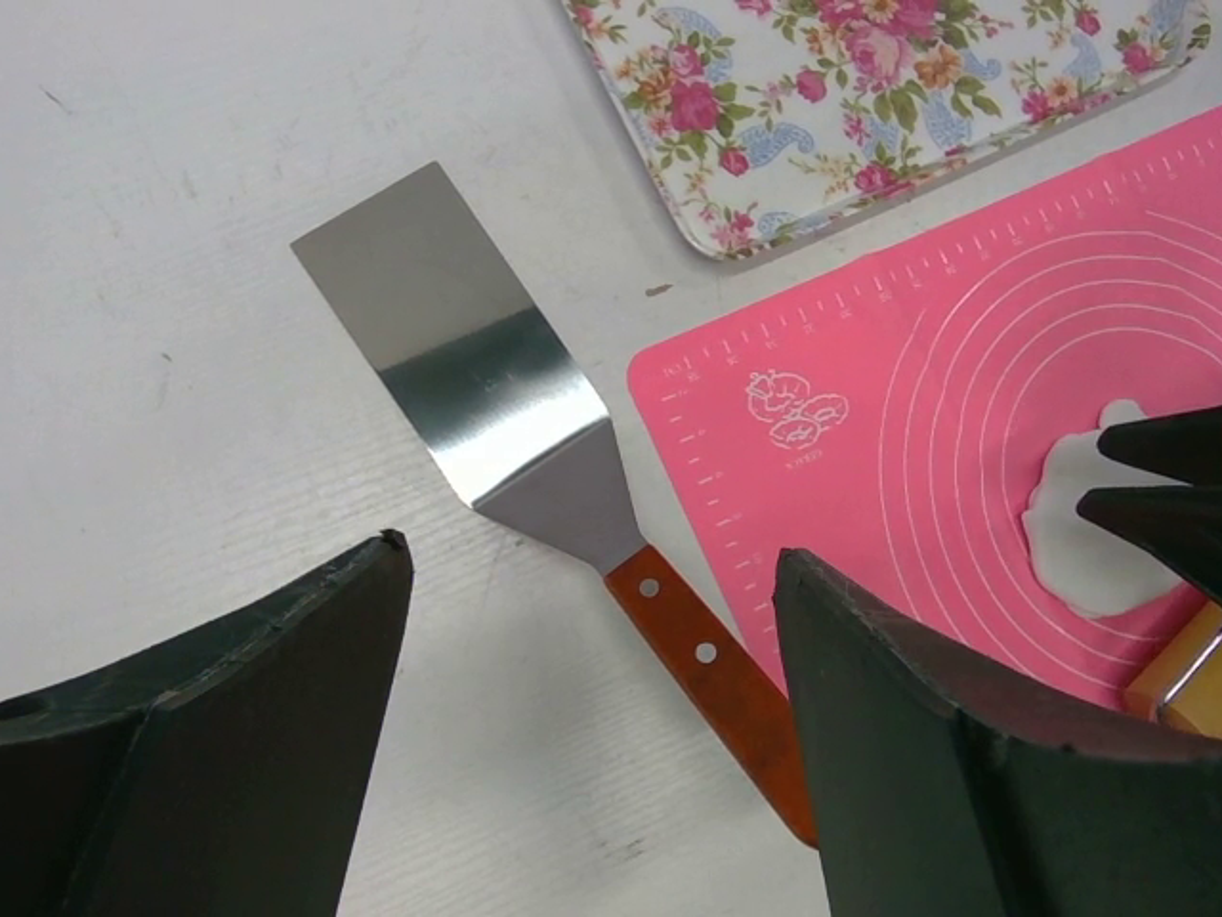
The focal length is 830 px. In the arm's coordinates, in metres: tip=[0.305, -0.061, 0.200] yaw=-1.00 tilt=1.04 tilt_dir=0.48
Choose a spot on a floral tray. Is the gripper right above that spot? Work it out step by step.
Floral tray: at (802, 104)
Spot straight below the gripper: (533, 577)
Error right in the image ~ 0.115 m
Error up in the image ~ 0.215 m
Image right, in the arm's axes = (cos(yaw), sin(yaw)) = (cos(-1.00), sin(-1.00)) = (0.540, -0.841)
Image up, in the arm's axes = (-sin(yaw), cos(yaw)) = (0.841, 0.540)
Move = error right * image right + error up * image up = 0.115 * (0.540, -0.841) + 0.215 * (0.841, 0.540) = (0.243, 0.019) m
New position = tip + move = (0.305, -0.061) + (0.243, 0.019) = (0.548, -0.042) m
Distance to move = sqrt(0.243**2 + 0.019**2) = 0.244 m
Lined up (within 0.02 m)? 0.244 >= 0.02, so no
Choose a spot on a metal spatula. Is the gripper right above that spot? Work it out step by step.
Metal spatula: at (415, 277)
Spot straight below the gripper: (533, 577)
Error right in the image ~ -0.052 m
Error up in the image ~ 0.123 m
Image right, in the arm's axes = (cos(yaw), sin(yaw)) = (cos(-1.00), sin(-1.00)) = (0.540, -0.841)
Image up, in the arm's axes = (-sin(yaw), cos(yaw)) = (0.841, 0.540)
Move = error right * image right + error up * image up = -0.052 * (0.540, -0.841) + 0.123 * (0.841, 0.540) = (0.075, 0.110) m
New position = tip + move = (0.305, -0.061) + (0.075, 0.110) = (0.380, 0.049) m
Distance to move = sqrt(0.075**2 + 0.110**2) = 0.133 m
Lined up (within 0.02 m)? 0.133 >= 0.02, so no
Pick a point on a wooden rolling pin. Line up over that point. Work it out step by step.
Wooden rolling pin: at (1207, 686)
Spot straight below the gripper: (533, 577)
Error right in the image ~ 0.277 m
Error up in the image ~ -0.041 m
Image right, in the arm's axes = (cos(yaw), sin(yaw)) = (cos(-1.00), sin(-1.00)) = (0.540, -0.841)
Image up, in the arm's axes = (-sin(yaw), cos(yaw)) = (0.841, 0.540)
Move = error right * image right + error up * image up = 0.277 * (0.540, -0.841) + (-0.041) * (0.841, 0.540) = (0.115, -0.255) m
New position = tip + move = (0.305, -0.061) + (0.115, -0.255) = (0.420, -0.316) m
Distance to move = sqrt(0.115**2 + (-0.255)**2) = 0.280 m
Lined up already (within 0.02 m)? 0.280 >= 0.02, so no
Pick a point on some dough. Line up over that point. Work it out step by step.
Dough: at (1100, 574)
Spot straight below the gripper: (533, 577)
Error right in the image ~ 0.253 m
Error up in the image ~ 0.005 m
Image right, in the arm's axes = (cos(yaw), sin(yaw)) = (cos(-1.00), sin(-1.00)) = (0.540, -0.841)
Image up, in the arm's axes = (-sin(yaw), cos(yaw)) = (0.841, 0.540)
Move = error right * image right + error up * image up = 0.253 * (0.540, -0.841) + 0.005 * (0.841, 0.540) = (0.141, -0.210) m
New position = tip + move = (0.305, -0.061) + (0.141, -0.210) = (0.446, -0.271) m
Distance to move = sqrt(0.141**2 + (-0.210)**2) = 0.253 m
Lined up already (within 0.02 m)? 0.253 >= 0.02, so no
